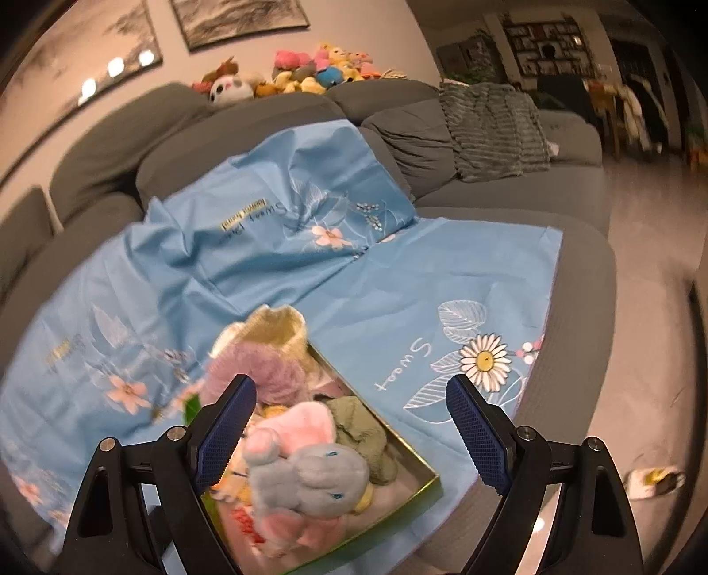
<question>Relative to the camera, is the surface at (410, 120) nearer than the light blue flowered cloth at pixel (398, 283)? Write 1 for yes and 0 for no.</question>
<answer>0</answer>
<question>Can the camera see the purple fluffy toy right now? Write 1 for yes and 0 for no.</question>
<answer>1</answer>
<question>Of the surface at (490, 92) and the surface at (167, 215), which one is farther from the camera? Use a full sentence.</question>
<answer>Comparing the surface at (167, 215) with the surface at (490, 92), the object at greater depth is the surface at (490, 92).</answer>
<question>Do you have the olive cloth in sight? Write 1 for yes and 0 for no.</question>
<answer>1</answer>
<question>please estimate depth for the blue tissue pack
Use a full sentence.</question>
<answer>This image doesn't seem to have a blue tissue pack in it.</answer>
